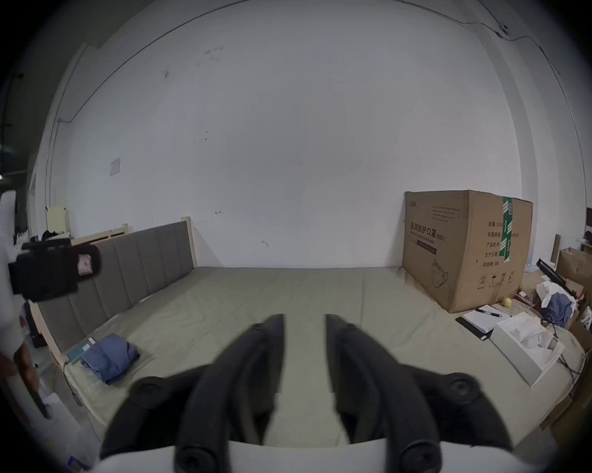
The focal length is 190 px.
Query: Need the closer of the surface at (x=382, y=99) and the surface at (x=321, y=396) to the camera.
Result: surface at (x=321, y=396)
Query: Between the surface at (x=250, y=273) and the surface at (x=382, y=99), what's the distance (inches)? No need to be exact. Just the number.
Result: 56
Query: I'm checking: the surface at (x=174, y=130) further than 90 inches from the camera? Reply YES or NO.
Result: NO
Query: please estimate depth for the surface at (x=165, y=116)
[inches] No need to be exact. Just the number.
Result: 44
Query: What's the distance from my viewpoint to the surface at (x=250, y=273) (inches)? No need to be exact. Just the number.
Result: 44
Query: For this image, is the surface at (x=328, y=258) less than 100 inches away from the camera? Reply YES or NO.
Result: YES
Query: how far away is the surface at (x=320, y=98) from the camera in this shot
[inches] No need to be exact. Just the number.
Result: 39
